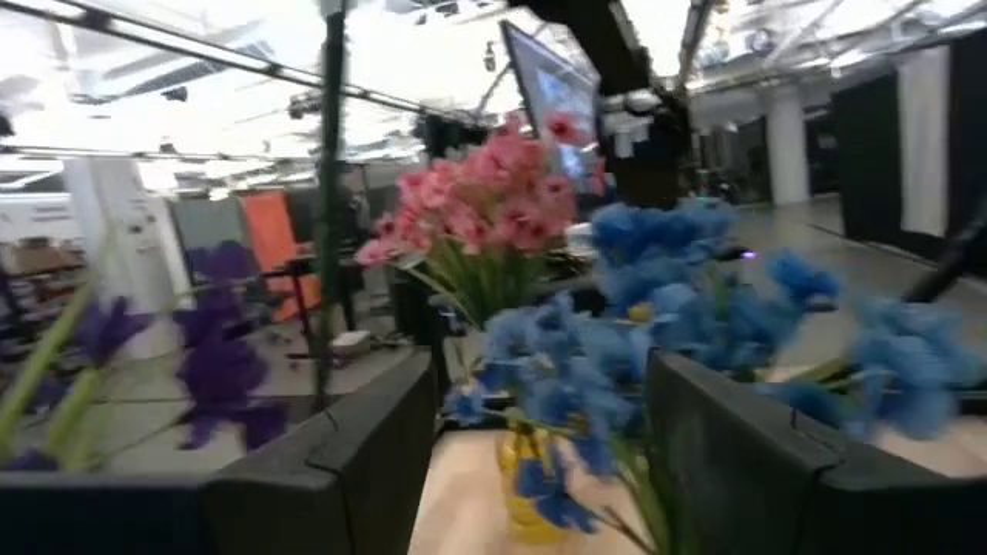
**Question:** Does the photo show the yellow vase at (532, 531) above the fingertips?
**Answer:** No.

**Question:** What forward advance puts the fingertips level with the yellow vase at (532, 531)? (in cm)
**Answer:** The approach depth from the fingertips to the yellow vase at (532, 531) is about 28.4 cm.

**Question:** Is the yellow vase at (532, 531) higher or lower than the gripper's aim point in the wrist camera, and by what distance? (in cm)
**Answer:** Aligning the fingers with the yellow vase at (532, 531), as seen in the wrist camera, takes a vertical move of 34.5 cm down.

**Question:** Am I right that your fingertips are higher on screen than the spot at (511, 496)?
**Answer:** Yes.

